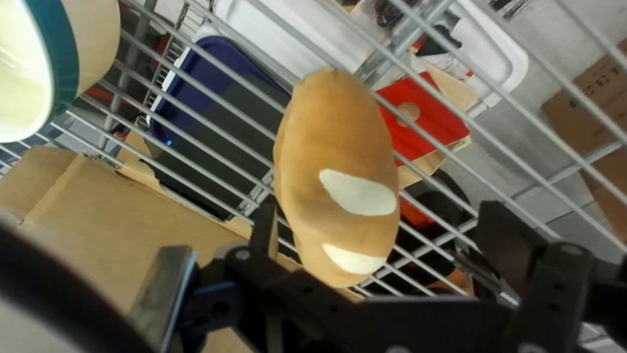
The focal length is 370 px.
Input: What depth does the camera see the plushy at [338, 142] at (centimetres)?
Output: approx. 16.2cm
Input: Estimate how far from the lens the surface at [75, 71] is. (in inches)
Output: approx. 6.5in
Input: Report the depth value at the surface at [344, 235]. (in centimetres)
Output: approx. 16.4cm
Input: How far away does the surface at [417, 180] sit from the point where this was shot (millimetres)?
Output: approx. 234mm
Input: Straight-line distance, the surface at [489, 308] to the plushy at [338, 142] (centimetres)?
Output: approx. 9.1cm
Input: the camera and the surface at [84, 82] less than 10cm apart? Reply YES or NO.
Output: NO
